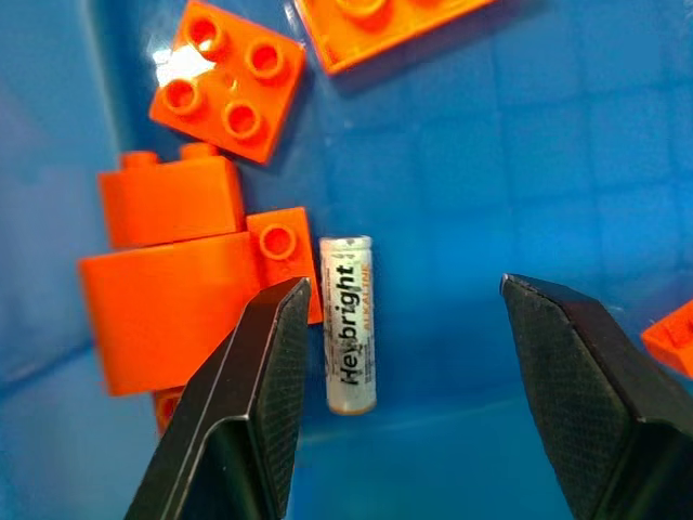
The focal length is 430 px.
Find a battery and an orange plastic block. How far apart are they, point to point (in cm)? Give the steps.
Battery: pixel (344, 257), depth ≈ 11.2 cm
Orange plastic block: pixel (230, 81), depth ≈ 10.4 cm
Offset in the image plane ≈ 5.1 cm
Depth offset = 11.2 − 10.4 = 0.8 cm
Total distance = √(offset in the image plane² + depth offset²) = √(5.1² + 0.8²) = 5.2 cm
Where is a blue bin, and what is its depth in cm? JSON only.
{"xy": [518, 140], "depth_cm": 12.3}
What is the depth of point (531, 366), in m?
0.089
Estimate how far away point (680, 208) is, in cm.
13.1
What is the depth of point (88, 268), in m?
0.086
